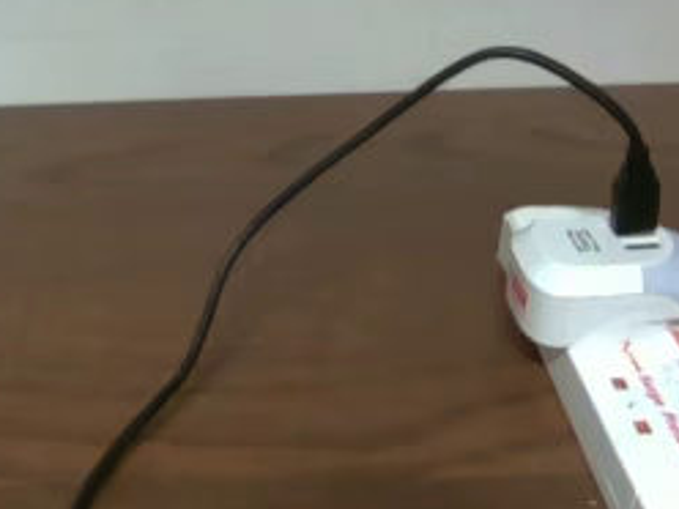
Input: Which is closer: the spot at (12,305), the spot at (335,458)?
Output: spot at (335,458)
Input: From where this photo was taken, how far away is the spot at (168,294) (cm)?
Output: 41.4
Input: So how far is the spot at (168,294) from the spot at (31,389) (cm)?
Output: 8.3
